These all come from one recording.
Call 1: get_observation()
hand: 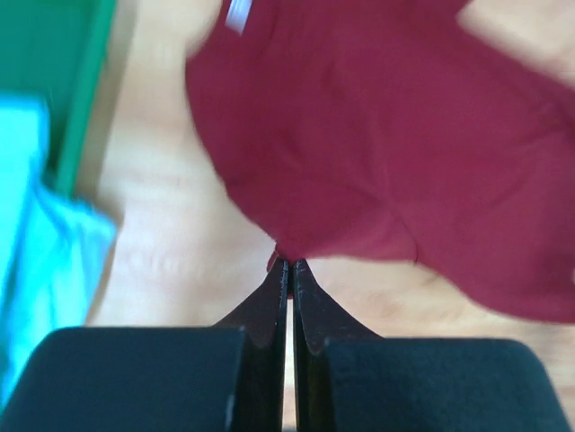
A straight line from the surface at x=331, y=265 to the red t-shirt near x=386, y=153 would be 146 mm long.
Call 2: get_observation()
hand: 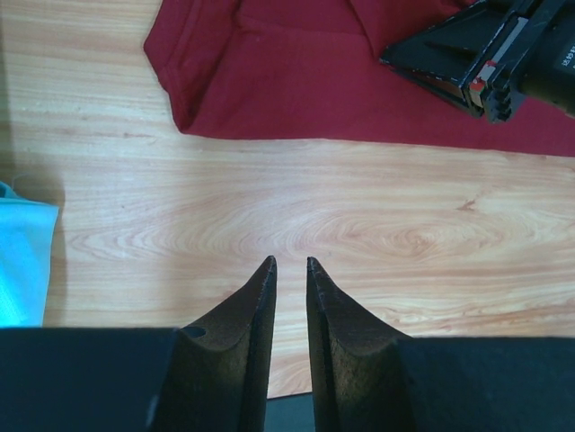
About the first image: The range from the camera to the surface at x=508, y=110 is 472 mm.
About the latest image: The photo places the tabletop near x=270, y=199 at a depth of 305 mm.
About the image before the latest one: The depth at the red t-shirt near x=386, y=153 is 413 mm.
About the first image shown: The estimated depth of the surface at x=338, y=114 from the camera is 393 mm.
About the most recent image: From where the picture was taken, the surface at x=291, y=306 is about 338 mm away.
